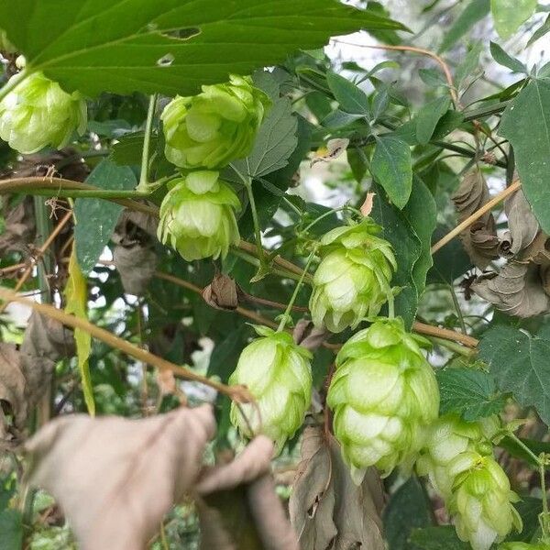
grip width for the green hop cone at (382, 397): 0.028m
the curled dry leaf at (482, 226) distance from lens: 0.400m
closer one (the green leaf at (402, 254), the green hop cone at (382, 397)): The green hop cone
